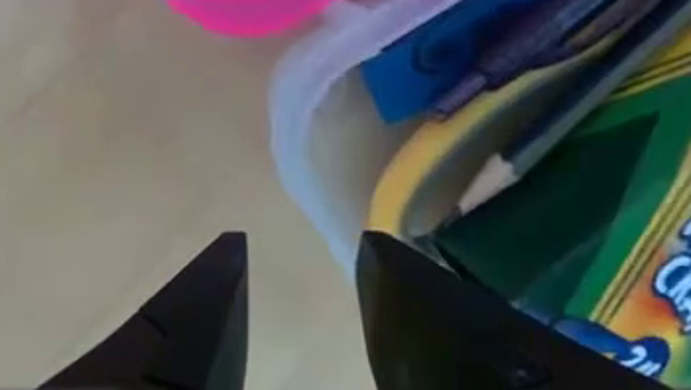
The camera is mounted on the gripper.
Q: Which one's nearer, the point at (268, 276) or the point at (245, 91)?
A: the point at (245, 91)
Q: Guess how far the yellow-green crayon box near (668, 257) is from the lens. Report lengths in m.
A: 0.129 m
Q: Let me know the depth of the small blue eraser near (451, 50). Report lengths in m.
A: 0.142 m
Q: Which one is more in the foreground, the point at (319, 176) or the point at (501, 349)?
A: the point at (501, 349)
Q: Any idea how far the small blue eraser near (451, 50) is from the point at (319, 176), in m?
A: 0.040 m
